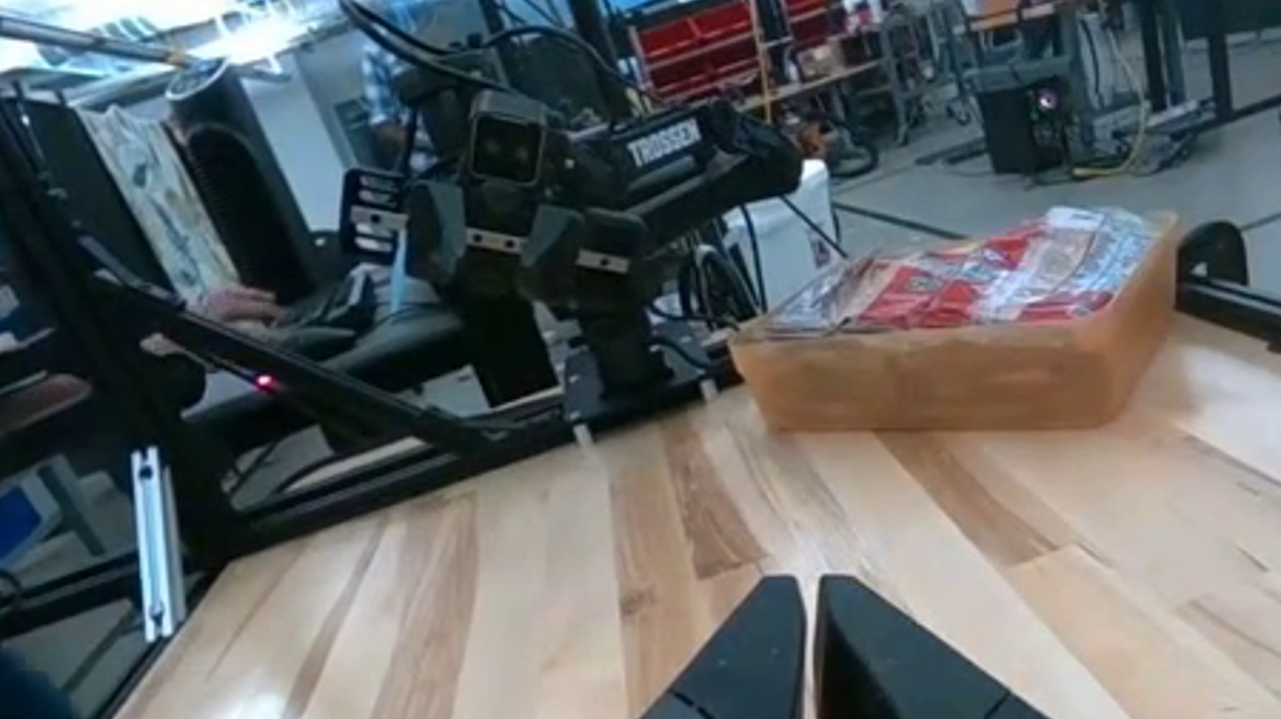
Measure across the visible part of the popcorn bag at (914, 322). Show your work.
Real size ≈ 27.9 cm
Edges: (745, 327), (1170, 315)
Size in pixels = √((1170 - 745)² + (327 - 315)²) = 425 px
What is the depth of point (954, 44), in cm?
467.5
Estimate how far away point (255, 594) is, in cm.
68.7
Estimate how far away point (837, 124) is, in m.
4.891
